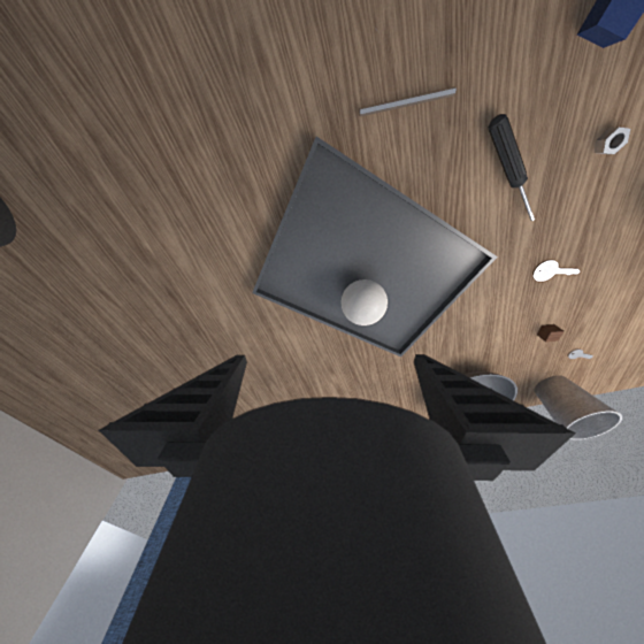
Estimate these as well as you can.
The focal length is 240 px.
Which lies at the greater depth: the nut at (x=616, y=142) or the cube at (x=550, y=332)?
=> the cube
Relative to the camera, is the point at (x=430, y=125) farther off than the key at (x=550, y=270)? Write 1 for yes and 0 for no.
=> 0
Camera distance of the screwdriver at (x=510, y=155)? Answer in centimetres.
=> approximately 22.7cm
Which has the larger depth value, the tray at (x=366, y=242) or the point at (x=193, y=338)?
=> the point at (x=193, y=338)
